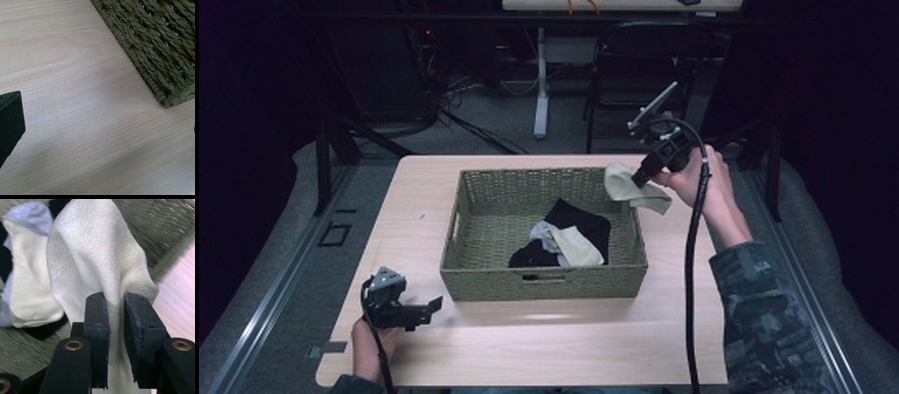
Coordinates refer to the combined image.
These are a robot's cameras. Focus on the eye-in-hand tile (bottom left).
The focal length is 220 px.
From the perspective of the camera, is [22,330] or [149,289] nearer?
[149,289]

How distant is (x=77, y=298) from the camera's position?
5.42 inches

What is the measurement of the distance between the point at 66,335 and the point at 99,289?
0.228 metres

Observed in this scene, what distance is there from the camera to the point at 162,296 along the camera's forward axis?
1.104 ft

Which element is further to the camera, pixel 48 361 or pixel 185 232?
pixel 48 361

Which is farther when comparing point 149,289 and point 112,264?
point 149,289

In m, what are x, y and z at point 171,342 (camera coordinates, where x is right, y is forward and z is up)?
(0.024, 0.073, -0.015)

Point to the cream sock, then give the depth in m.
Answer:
(98, 262), 0.097 m

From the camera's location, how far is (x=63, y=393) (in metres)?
0.051

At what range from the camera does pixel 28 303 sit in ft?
0.980

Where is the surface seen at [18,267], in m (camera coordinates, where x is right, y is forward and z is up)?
(-0.104, 0.291, 0.038)

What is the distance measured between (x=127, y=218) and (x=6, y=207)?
0.616 ft

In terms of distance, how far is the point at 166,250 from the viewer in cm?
33.3

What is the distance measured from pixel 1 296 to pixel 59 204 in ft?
0.539

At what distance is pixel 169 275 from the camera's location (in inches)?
13.34

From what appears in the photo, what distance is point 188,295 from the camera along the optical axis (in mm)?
337

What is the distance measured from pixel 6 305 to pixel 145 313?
26.3cm

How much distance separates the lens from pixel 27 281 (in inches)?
11.70
